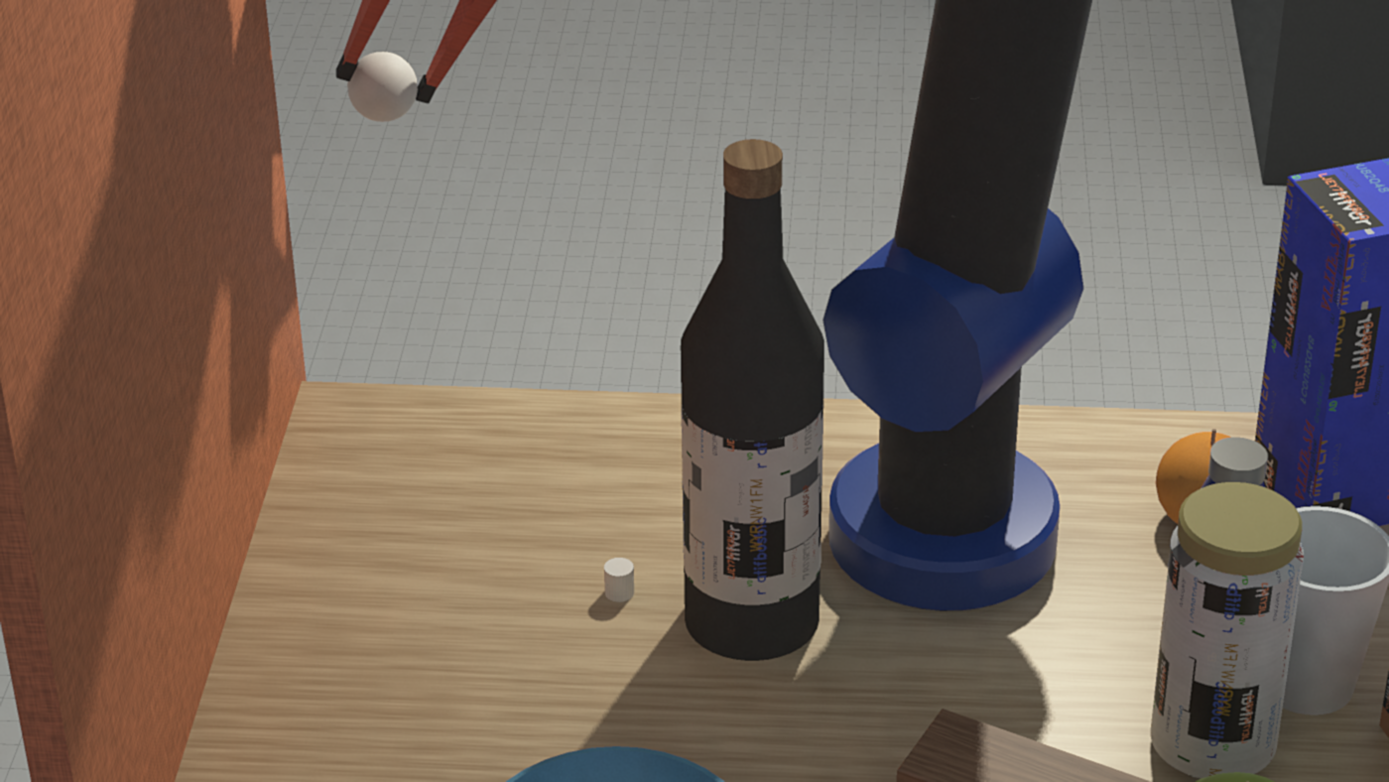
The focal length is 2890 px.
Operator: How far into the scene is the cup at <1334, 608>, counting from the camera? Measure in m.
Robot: 1.50
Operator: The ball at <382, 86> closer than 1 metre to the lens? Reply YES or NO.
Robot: NO
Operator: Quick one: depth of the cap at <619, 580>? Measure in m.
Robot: 1.63
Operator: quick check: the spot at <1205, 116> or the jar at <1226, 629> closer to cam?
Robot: jar at <1226, 629>
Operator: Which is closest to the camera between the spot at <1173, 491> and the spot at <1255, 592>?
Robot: spot at <1255, 592>
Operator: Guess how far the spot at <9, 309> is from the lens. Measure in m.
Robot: 1.21
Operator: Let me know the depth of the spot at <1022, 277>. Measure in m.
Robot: 1.54
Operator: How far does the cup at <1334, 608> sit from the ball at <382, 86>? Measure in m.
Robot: 0.65
